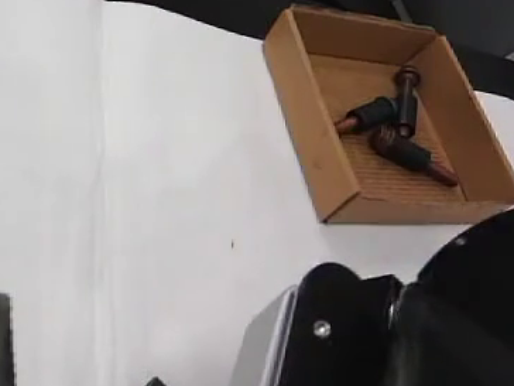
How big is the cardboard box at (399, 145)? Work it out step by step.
Real size: about 16.3 cm
Edges: (356, 14), (425, 222)
Size in pixels = sqrt((425 - 356)^2 + (222 - 14)^2) = 219 px
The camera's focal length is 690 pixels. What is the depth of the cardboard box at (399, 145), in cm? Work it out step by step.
Depth = focal length * real size / size in pixels = 690 * 16.3 / 219 = 51.4 cm
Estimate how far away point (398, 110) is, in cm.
52.3
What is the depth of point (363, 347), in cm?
18.1
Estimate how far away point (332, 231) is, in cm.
44.5
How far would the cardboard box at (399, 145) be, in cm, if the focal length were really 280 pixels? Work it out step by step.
Depth = focal length * real size / size in pixels = 280 * 16.3 / 219 = 20.8 cm
